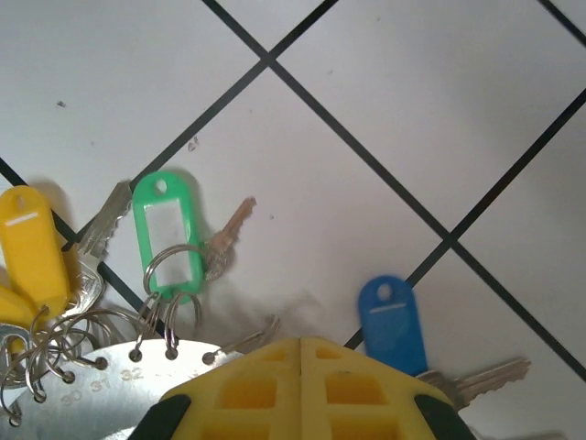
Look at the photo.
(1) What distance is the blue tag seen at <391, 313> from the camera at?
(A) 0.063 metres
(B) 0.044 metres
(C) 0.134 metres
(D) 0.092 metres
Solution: (C)
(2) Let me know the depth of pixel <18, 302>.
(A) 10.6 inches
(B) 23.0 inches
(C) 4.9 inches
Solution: (C)
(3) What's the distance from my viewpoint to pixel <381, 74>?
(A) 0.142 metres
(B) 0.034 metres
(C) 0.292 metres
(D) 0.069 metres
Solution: (A)
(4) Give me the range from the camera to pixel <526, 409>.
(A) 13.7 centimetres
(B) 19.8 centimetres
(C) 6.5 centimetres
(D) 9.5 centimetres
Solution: (A)
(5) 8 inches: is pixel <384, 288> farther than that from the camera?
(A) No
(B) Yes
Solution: (A)
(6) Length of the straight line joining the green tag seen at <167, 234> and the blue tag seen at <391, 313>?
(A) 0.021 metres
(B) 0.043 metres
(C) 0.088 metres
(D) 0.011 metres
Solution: (C)
